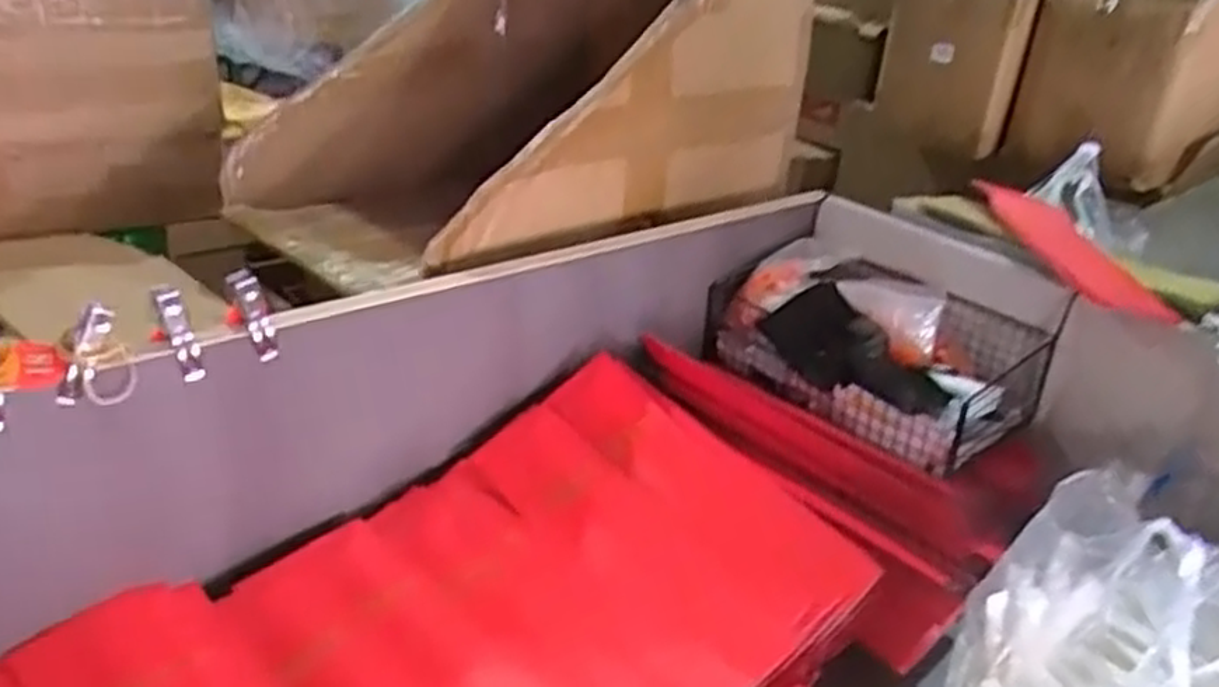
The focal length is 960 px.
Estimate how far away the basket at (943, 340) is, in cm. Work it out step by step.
Opposite edges: (714, 323), (1041, 396)
True span ≈ 30.3 cm
Span in the image = √((1041 - 714)² + (396 - 323)²) = 335 px
Distance = focal length × true span / span in the image = 960 × 30.3 / 335 = 86.8 cm
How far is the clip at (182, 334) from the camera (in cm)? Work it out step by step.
Opposite edges: (162, 286), (197, 381)
True span ≈ 6.1 cm
Span in the image = √((197 - 162)² + (381 - 286)²) = 101 px
Distance = focal length × true span / span in the image = 960 × 6.1 / 101 = 58.0 cm
